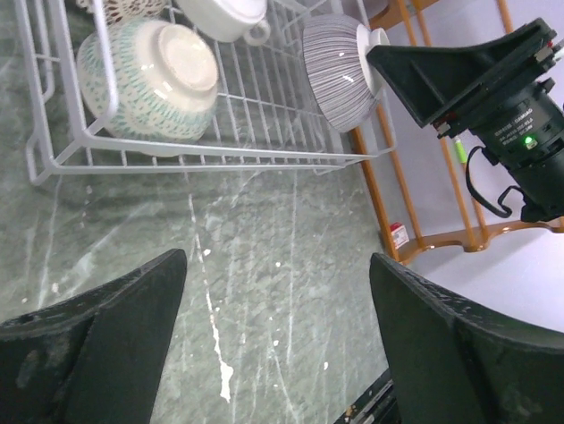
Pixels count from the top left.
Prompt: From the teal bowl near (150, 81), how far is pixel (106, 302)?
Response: 20 cm

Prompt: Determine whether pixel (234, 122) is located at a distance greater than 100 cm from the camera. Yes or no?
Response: No

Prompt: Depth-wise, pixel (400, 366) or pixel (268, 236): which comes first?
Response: Pixel (400, 366)

